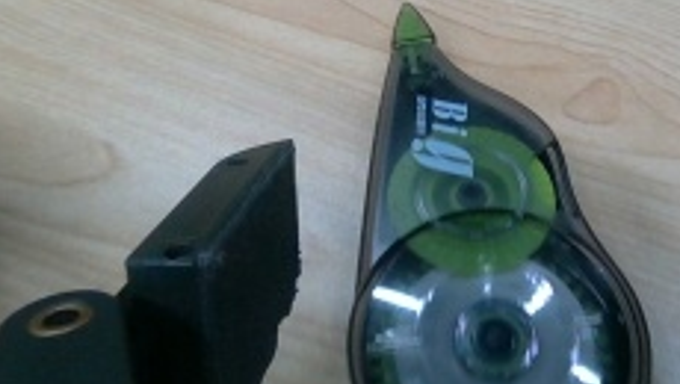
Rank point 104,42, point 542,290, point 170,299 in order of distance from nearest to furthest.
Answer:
point 170,299
point 542,290
point 104,42

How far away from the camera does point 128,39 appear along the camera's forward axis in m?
0.163

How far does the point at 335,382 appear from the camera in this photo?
0.383 feet

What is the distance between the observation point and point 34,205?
0.142m

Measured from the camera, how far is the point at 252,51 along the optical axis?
157mm

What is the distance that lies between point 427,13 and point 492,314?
8.4 centimetres

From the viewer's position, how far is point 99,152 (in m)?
0.147

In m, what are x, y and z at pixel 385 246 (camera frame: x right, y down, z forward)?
(0.009, 0.010, 0.115)

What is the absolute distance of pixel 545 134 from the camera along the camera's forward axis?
121 millimetres

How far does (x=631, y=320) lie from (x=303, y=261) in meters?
0.062

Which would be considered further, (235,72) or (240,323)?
(235,72)

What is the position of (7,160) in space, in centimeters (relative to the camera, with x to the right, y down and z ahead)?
(-7.0, -0.7, 14.9)

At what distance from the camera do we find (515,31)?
0.152 meters

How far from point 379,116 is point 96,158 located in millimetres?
62

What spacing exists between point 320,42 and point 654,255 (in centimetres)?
9.0

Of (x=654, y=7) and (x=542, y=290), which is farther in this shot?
(x=654, y=7)

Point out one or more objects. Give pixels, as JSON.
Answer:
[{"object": "clear correction-tape dispenser", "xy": [477, 293]}]

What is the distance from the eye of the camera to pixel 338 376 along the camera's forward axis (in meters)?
0.117
